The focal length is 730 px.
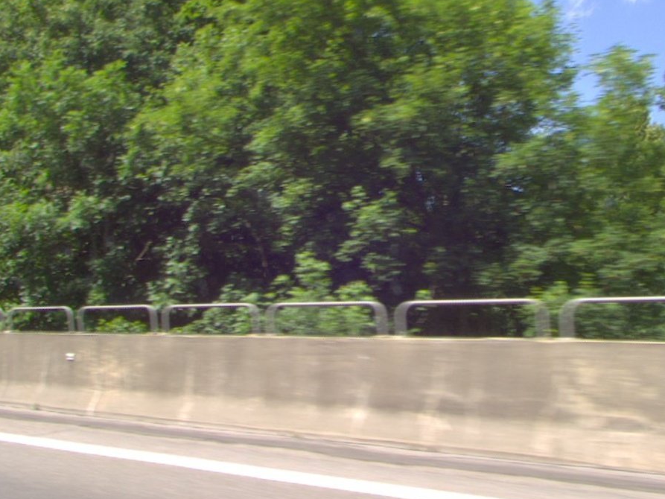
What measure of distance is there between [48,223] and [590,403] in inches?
597

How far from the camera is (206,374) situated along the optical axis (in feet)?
32.0

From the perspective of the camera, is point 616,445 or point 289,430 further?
point 289,430

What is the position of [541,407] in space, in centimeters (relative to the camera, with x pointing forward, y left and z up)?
(727, -211, -153)

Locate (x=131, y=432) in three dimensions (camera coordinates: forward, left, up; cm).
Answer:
(929, 260, -227)

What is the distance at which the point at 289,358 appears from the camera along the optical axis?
9062 millimetres

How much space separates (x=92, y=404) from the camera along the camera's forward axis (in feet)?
35.4

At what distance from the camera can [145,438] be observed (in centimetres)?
882

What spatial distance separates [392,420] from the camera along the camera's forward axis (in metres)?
8.13

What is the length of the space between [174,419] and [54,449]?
1902 millimetres

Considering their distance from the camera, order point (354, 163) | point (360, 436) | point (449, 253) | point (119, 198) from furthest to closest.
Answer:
point (119, 198) > point (354, 163) > point (449, 253) > point (360, 436)

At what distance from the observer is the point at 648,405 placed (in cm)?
677

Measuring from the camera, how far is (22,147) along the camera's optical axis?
837 inches

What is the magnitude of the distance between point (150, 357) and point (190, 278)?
7.76 m

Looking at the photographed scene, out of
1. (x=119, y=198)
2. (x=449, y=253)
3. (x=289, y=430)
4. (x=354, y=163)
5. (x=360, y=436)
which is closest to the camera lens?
(x=360, y=436)

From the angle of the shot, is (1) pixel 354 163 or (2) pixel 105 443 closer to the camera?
(2) pixel 105 443

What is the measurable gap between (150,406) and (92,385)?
4.47 feet

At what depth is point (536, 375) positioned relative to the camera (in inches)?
290

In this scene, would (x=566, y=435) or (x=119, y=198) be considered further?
(x=119, y=198)

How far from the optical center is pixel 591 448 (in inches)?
271

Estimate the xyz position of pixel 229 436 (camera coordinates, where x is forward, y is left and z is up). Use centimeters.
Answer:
(882, 126, -221)

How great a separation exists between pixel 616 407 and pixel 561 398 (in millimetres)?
525

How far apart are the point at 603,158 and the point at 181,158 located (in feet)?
38.0
